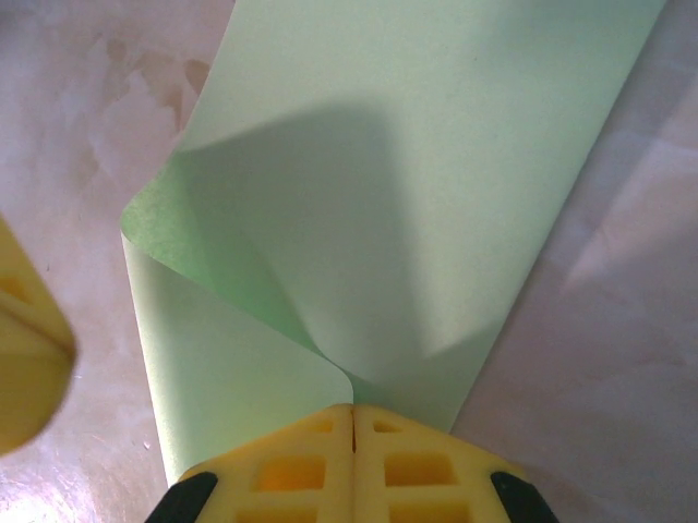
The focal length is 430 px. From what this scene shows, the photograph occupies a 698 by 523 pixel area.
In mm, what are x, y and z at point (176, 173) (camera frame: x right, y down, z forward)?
(-49, -26, 121)

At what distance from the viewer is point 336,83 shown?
10.4 centimetres

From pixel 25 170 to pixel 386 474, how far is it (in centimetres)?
15.8

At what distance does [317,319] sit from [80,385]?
0.278 feet

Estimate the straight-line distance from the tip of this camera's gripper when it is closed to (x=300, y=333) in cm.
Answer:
2.4

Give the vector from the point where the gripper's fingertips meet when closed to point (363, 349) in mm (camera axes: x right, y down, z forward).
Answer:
(3, -17, 2)

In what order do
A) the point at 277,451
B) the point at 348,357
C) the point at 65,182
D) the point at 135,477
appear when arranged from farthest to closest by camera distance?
the point at 65,182, the point at 135,477, the point at 348,357, the point at 277,451

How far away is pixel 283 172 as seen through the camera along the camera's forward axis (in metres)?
0.107

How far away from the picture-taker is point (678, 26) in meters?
0.078

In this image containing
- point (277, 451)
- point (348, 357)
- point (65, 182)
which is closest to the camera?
point (277, 451)

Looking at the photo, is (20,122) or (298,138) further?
(20,122)

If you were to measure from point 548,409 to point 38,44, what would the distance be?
0.196 m

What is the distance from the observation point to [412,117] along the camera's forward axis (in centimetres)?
9.6

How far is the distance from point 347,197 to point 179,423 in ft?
0.243

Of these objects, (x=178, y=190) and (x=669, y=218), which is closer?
(x=669, y=218)

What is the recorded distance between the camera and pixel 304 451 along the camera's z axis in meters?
0.071

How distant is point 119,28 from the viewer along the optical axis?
13.6 cm

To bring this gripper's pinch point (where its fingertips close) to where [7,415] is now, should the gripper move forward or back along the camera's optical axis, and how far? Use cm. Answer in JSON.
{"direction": "back", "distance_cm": 3.6}

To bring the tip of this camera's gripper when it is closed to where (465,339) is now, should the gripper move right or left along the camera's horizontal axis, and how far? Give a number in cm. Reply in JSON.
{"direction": "right", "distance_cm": 2.3}

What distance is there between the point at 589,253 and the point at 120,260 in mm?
123

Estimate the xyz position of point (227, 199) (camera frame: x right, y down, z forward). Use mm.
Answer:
(-32, -17, 113)

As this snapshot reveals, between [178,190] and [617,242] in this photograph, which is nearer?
[617,242]

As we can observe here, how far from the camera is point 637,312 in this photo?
0.252 ft

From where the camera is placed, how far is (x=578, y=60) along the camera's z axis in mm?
83

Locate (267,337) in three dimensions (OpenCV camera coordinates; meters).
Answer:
(-0.020, 0.017, 0.104)

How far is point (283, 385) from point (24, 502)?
10.6 cm

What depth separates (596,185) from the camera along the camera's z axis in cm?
8.1
